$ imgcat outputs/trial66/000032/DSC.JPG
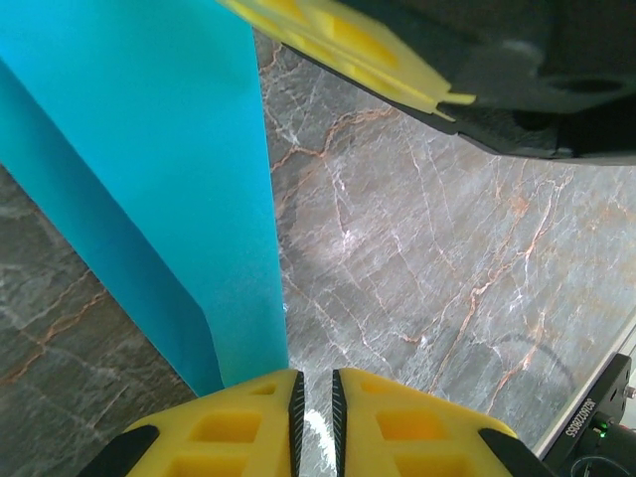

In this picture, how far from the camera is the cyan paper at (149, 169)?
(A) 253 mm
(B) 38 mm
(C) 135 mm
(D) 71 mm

D

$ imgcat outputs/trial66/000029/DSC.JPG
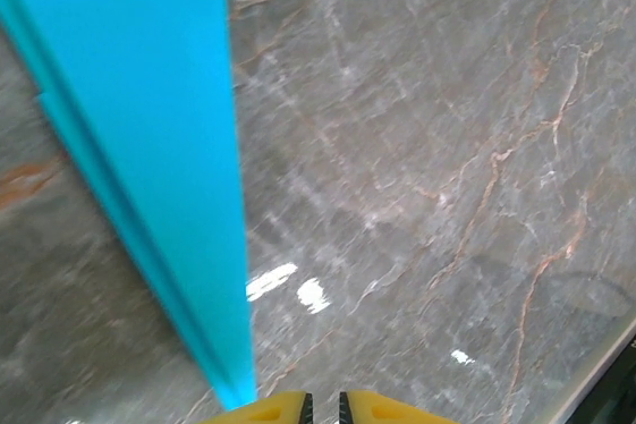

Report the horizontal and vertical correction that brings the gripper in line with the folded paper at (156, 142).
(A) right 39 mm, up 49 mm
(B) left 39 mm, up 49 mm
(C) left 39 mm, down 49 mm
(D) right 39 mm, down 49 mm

B

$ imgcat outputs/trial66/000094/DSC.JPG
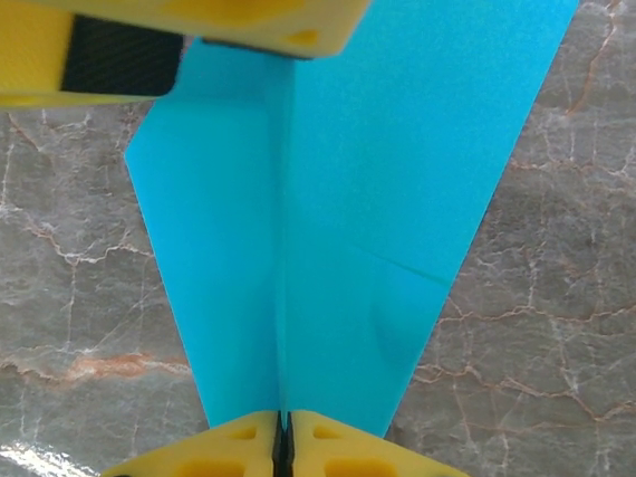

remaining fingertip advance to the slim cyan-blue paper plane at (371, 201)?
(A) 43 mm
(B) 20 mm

A

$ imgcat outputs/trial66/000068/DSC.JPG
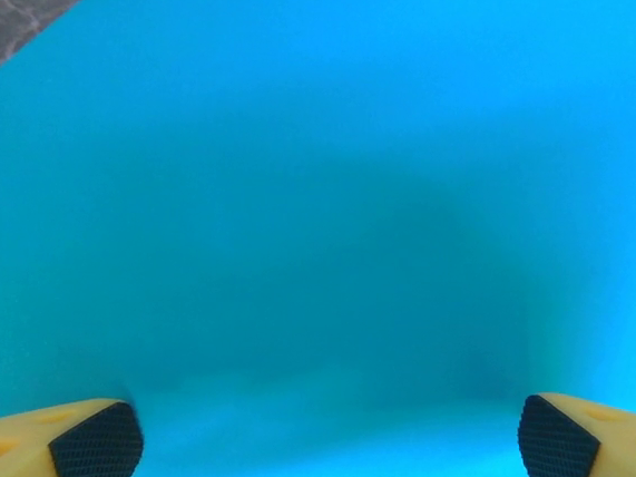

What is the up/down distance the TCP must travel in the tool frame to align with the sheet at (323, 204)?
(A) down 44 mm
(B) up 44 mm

B

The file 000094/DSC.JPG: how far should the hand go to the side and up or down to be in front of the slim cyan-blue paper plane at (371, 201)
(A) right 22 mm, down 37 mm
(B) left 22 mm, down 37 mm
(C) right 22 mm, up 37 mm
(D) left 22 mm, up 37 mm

C

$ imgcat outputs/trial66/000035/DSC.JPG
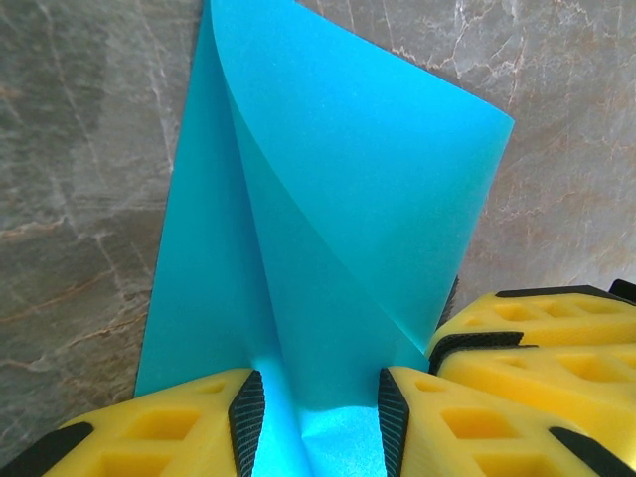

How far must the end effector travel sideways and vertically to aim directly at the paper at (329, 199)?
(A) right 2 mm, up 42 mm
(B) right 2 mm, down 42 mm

A

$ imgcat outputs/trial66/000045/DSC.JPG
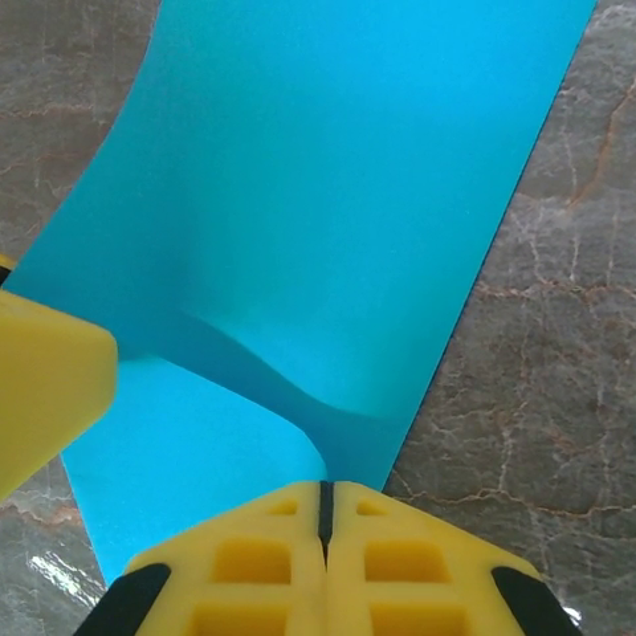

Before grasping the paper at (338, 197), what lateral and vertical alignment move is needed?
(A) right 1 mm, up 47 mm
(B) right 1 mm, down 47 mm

A

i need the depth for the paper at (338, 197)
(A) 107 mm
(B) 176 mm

A

